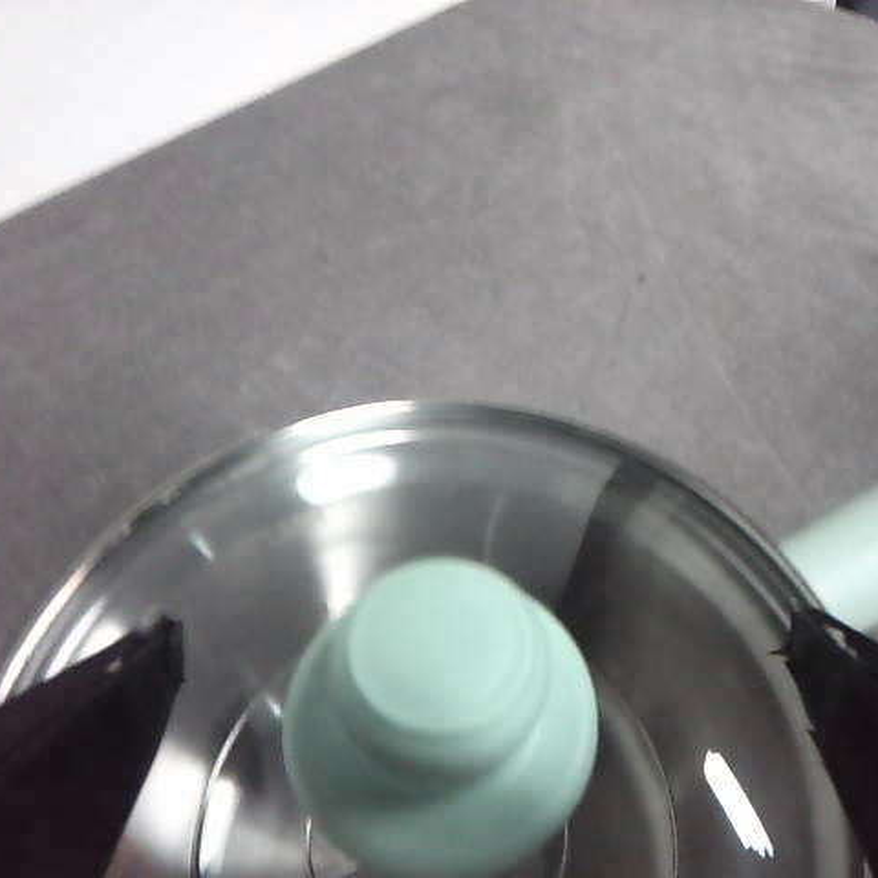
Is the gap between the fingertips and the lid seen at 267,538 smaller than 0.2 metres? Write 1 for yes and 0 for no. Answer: 1
